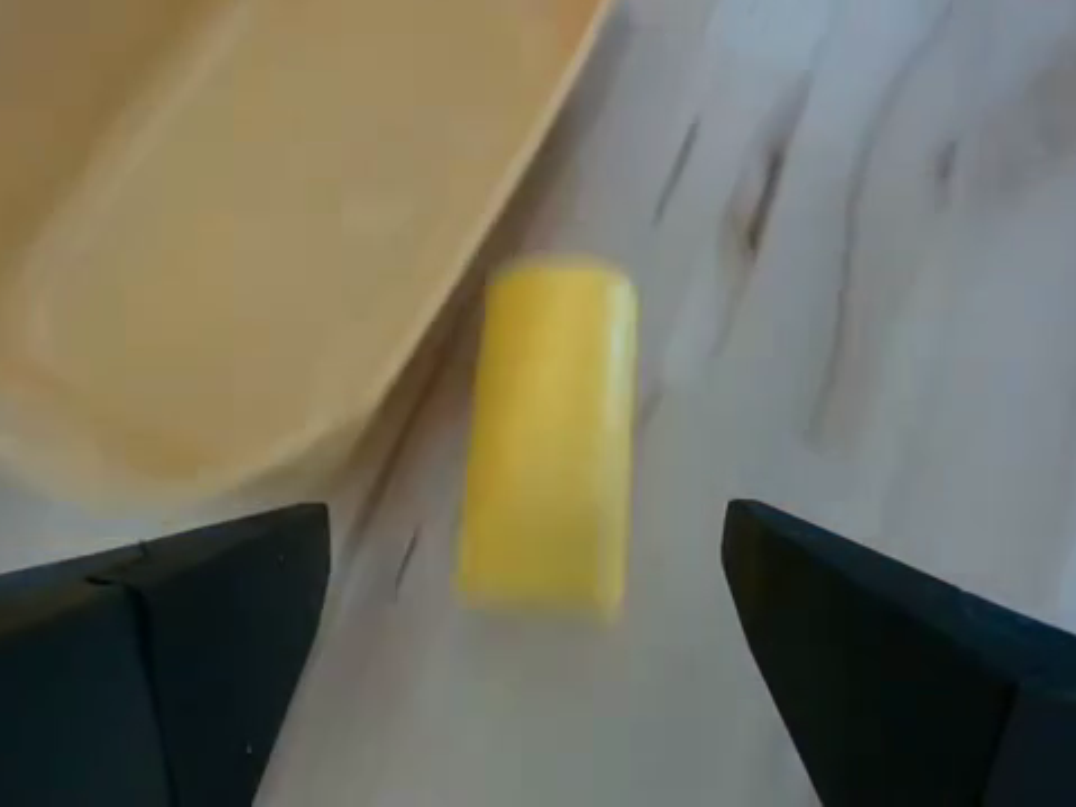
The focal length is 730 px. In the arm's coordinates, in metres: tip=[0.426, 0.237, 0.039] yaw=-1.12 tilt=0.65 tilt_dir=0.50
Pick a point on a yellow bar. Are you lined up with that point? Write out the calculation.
Yellow bar: pixel (551, 432)
Going straight down, the gripper lands at: (521, 542)
Gap right in the picture ≈ 0.005 m
Gap up in the picture ≈ 0.018 m
Picture right, in the arm's axes = (cos(yaw), sin(yaw)) = (cos(-1.12), sin(-1.12)) = (0.436, -0.900)
Picture up, in the arm's axes = (-sin(yaw), cos(yaw)) = (0.900, 0.436)
Move = gap right × picture right + gap up × picture up = 0.005 × (0.436, -0.900) + 0.018 × (0.900, 0.436) = (0.018, 0.003) m
New position = tip + move = (0.426, 0.237) + (0.018, 0.003) = (0.444, 0.240) m
Length of the move = √(0.018² + 0.003²) = 0.018 m
Lined up (within 0.02 m)? 0.018 < 0.02, so yes
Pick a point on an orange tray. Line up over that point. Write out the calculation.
Orange tray: pixel (160, 248)
Going straight down, the gripper lands at: (521, 542)
Gap right in the picture ≈ -0.076 m
Gap up in the picture ≈ 0.067 m
Picture right, in the arm's axes = (cos(yaw), sin(yaw)) = (cos(-1.12), sin(-1.12)) = (0.436, -0.900)
Picture up, in the arm's axes = (-sin(yaw), cos(yaw)) = (0.900, 0.436)
Move = gap right × picture right + gap up × picture up = -0.076 × (0.436, -0.900) + 0.067 × (0.900, 0.436) = (0.027, 0.098) m
New position = tip + move = (0.426, 0.237) + (0.027, 0.098) = (0.453, 0.335) m
Length of the move = √(0.027² + 0.098²) = 0.102 m
Lined up before the move (within 0.02 m)? 0.102 ≥ 0.02, so no
